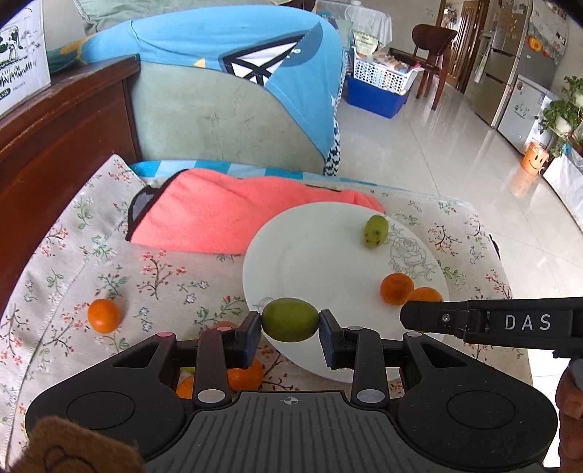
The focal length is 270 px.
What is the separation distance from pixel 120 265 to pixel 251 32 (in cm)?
31.9

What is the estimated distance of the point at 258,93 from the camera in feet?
1.050

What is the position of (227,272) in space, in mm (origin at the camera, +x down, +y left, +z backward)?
(20, 63, -259)

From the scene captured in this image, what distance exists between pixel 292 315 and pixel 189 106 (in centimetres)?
35.5

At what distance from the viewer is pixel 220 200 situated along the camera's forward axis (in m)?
0.285

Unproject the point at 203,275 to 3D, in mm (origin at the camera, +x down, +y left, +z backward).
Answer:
(23, 85, -253)

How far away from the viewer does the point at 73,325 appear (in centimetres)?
19.4

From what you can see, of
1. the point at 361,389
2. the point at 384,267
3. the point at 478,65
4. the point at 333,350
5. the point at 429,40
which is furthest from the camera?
the point at 478,65

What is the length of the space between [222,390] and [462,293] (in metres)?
0.299

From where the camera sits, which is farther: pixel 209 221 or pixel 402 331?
pixel 209 221

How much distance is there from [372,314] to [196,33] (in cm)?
40.2

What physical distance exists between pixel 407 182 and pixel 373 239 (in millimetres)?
895

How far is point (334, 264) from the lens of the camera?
272mm

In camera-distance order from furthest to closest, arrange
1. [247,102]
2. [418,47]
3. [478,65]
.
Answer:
[478,65] > [418,47] > [247,102]

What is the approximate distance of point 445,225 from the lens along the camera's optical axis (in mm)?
349

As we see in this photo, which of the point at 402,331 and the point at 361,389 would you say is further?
the point at 402,331

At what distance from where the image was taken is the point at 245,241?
0.889 ft

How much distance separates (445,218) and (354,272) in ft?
0.666

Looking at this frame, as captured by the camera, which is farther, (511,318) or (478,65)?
(478,65)

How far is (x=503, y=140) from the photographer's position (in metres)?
1.940

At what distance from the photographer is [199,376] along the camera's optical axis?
0.069 metres

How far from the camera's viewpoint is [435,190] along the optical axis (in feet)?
3.355

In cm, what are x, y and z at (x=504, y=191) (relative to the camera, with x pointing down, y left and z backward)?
(-35.3, -123.8, -119.7)
